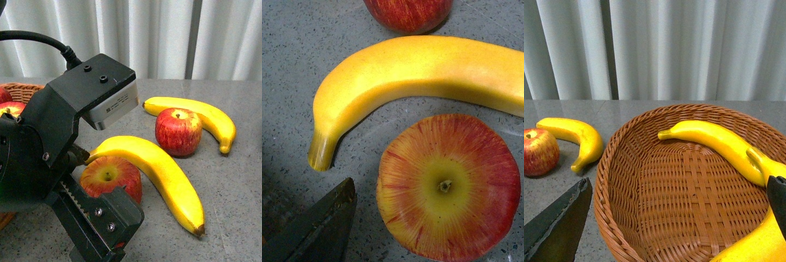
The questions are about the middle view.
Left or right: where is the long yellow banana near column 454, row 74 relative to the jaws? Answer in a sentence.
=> The side of the gripper that the long yellow banana near column 454, row 74 is on is the right.
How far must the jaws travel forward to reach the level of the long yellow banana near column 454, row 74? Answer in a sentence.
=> Measured along the approach axis, the fingertips are short of the long yellow banana near column 454, row 74 by 6 centimeters.
